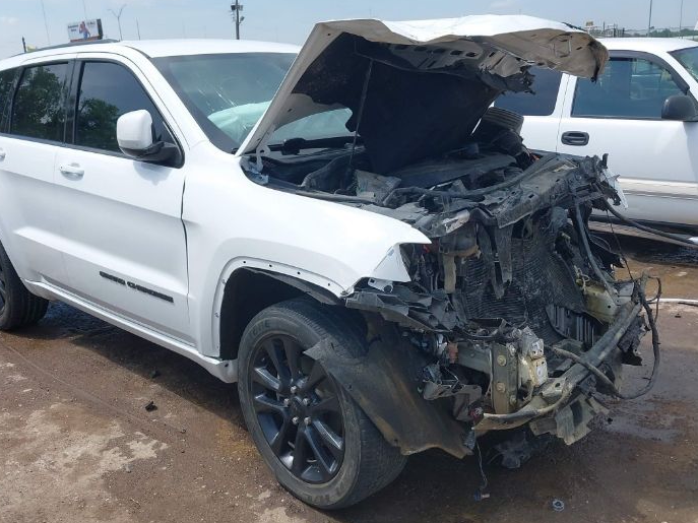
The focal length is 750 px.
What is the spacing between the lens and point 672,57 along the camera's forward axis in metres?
6.84

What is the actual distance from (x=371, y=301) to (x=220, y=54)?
2.21 metres

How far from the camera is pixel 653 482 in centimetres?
355

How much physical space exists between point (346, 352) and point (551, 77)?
17.5 feet

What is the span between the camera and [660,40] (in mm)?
7217

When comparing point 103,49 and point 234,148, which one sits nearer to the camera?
point 234,148

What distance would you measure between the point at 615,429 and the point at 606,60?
1928mm

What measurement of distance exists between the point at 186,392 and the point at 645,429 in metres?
2.64

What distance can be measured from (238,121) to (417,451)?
195 centimetres

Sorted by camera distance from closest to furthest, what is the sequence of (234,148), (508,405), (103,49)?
(508,405), (234,148), (103,49)

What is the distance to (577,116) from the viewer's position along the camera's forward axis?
23.6 feet

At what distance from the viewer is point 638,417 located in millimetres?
4189

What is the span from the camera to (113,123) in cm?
424

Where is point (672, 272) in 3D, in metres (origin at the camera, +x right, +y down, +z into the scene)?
(2.87, 0.10, 6.76)

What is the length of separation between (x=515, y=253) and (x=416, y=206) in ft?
2.32

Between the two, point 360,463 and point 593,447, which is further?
point 593,447

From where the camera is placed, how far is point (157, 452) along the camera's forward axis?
3.88 m

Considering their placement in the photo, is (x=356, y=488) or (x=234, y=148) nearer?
(x=356, y=488)

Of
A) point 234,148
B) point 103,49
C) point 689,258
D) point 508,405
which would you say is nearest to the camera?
point 508,405

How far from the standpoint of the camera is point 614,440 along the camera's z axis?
155 inches

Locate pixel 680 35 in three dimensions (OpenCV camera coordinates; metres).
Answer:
(7.91, -5.42, 18.20)

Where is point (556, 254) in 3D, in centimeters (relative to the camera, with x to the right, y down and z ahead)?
(108, -4, 393)

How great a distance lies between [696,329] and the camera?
17.8ft
